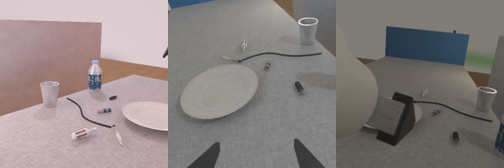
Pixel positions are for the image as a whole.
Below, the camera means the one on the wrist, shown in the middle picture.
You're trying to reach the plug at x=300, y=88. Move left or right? right
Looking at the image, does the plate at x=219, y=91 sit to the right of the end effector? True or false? false
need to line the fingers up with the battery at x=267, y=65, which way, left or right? right
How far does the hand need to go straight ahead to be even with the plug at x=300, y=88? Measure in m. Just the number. 0.273
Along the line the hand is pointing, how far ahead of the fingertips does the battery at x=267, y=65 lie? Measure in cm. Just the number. 37.9
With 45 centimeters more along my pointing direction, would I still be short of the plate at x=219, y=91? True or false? false
